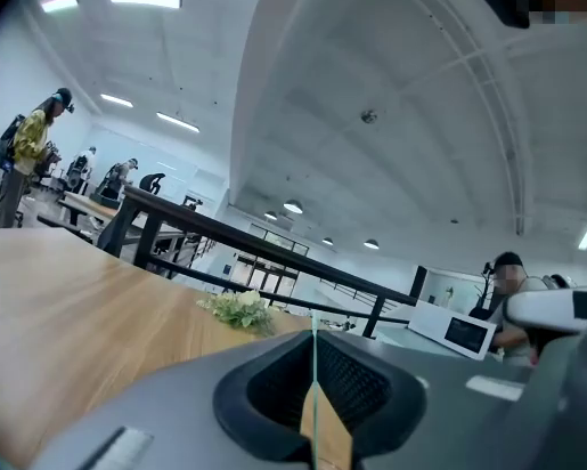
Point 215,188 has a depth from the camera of 4.98 meters.
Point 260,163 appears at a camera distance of 5.61 meters.
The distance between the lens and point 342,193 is 5.45 meters.
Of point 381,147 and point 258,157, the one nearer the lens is point 381,147.
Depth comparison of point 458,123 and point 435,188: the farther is point 435,188.
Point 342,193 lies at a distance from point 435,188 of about 2.84 meters.
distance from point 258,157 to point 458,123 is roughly 5.11 meters
